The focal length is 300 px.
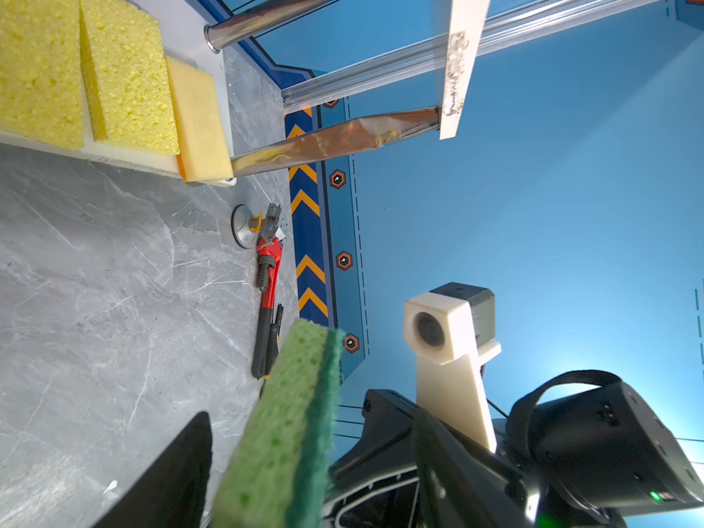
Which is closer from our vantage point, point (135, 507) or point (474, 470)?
point (135, 507)

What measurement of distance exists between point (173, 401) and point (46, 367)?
15.2cm

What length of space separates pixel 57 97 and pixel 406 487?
1.059 feet

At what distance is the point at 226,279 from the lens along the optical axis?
0.464 metres

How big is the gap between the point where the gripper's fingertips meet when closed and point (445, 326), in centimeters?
9.9

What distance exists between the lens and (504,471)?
169mm

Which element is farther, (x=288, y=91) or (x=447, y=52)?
(x=288, y=91)

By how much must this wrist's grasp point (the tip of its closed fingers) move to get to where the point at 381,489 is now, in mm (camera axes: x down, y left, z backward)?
(54, -27, -56)

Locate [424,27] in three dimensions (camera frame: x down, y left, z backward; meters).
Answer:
(-0.459, -0.145, -0.632)

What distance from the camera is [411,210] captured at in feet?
2.366

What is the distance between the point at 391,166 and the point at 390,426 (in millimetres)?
634

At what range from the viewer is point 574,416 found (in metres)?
0.202

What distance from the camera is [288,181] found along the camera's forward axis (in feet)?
2.341

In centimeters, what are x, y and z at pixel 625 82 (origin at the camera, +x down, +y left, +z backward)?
(-31.6, -50.0, -61.8)

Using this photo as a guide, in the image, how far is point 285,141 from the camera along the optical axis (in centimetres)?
35.3

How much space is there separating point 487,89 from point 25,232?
0.794m

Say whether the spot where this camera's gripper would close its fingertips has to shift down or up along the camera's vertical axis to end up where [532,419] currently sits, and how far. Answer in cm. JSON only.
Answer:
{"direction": "down", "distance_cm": 4.9}

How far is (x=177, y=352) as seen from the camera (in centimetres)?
36.0

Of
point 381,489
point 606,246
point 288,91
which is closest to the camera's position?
point 381,489

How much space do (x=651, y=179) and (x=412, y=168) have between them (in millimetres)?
419

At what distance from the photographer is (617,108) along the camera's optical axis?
0.623 metres

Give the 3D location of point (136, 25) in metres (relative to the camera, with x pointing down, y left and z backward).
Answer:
(-0.203, 0.196, -0.242)

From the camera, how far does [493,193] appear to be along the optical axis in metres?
0.677

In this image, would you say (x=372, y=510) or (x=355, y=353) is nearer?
(x=372, y=510)

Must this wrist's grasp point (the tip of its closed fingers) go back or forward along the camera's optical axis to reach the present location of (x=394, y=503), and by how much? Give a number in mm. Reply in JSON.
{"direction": "forward", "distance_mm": 70}

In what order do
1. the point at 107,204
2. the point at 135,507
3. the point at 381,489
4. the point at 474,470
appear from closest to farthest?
the point at 135,507 → the point at 474,470 → the point at 381,489 → the point at 107,204

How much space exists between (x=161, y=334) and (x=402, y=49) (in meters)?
0.720
